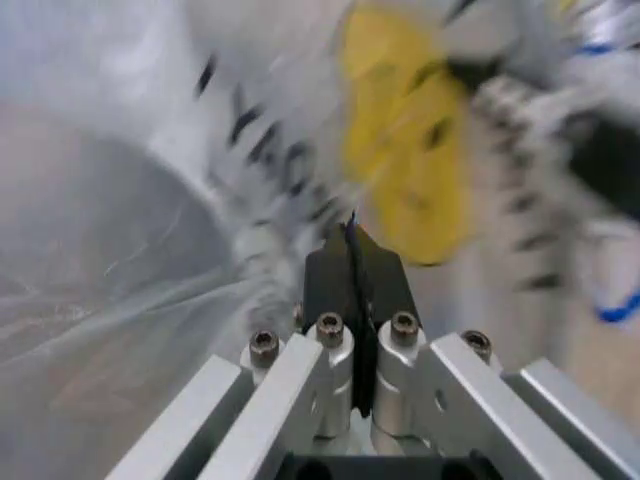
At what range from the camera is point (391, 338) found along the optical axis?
91mm

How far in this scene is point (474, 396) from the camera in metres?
0.065

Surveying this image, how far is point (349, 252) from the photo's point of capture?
125 millimetres
